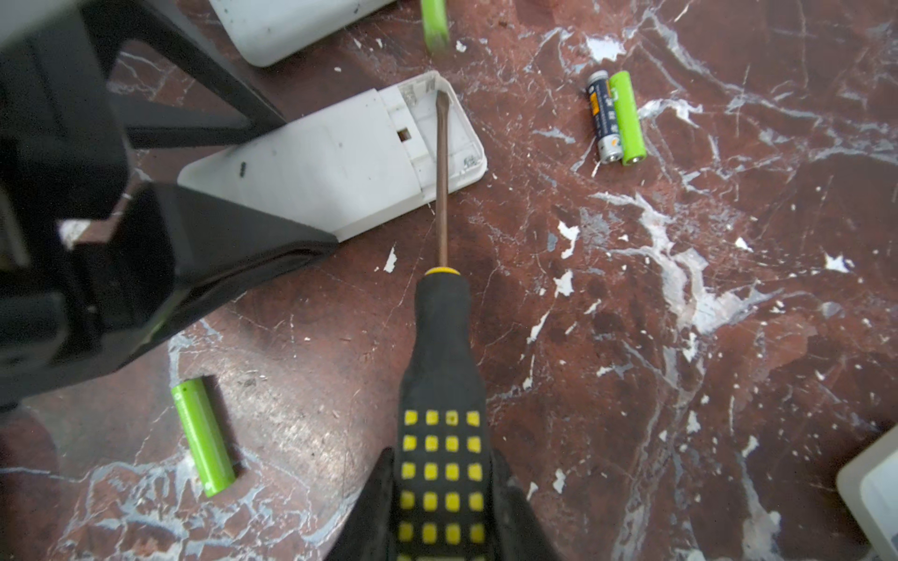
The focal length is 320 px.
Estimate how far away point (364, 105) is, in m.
0.140
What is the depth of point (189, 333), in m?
0.139
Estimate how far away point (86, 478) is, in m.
0.129
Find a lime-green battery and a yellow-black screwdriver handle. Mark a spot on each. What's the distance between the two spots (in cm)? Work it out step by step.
Lime-green battery: pixel (191, 398), depth ≈ 12.8 cm
Yellow-black screwdriver handle: pixel (441, 466), depth ≈ 7.1 cm
Gap across the image ≈ 10.0 cm
Depth gap = 12.8 − 7.1 = 5.7 cm
Straight-line distance = √(gap across the image² + depth gap²) = √(10.0² + 5.7²) = 11.5 cm
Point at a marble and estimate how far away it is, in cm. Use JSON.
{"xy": [684, 289], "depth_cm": 15.4}
